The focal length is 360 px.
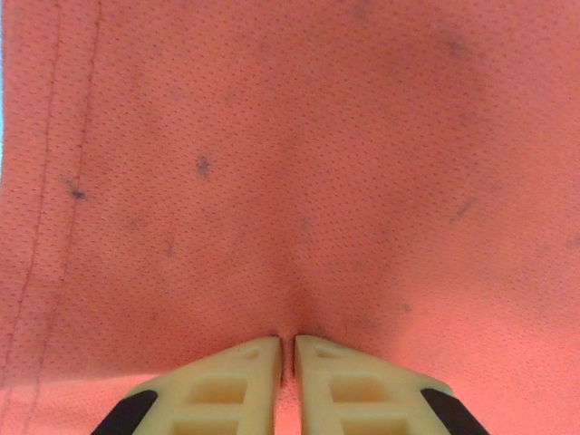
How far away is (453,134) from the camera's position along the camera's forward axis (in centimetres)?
7.0

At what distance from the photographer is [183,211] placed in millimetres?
74

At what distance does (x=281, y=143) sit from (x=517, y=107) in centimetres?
4.5

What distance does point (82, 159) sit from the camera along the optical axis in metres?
0.07

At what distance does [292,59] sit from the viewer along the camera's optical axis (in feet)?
0.21

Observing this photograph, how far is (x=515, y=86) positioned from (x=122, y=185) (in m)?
0.08

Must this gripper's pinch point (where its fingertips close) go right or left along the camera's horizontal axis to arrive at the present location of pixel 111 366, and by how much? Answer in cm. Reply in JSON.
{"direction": "left", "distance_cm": 4.3}

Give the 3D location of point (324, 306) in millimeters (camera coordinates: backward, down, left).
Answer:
(-81, 20, -9)

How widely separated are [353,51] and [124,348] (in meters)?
0.08

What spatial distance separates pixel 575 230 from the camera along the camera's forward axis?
0.07 metres

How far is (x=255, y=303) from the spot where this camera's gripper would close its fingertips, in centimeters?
2.1

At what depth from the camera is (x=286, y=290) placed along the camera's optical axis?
8.0 centimetres

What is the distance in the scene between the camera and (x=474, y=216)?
0.08 m

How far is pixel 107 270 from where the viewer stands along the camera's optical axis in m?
0.08

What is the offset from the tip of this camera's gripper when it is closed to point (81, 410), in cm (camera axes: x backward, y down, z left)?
(0.0, 1.5, 5.5)

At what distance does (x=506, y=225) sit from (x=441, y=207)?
0.02 meters

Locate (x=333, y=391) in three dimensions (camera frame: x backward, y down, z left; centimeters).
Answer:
(-7.2, 3.5, -1.0)

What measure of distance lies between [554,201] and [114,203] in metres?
0.09

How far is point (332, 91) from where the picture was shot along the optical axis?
2.63 inches

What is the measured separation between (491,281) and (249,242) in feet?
0.18

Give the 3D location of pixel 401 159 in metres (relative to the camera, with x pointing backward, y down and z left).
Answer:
(-0.071, -0.012, -0.023)
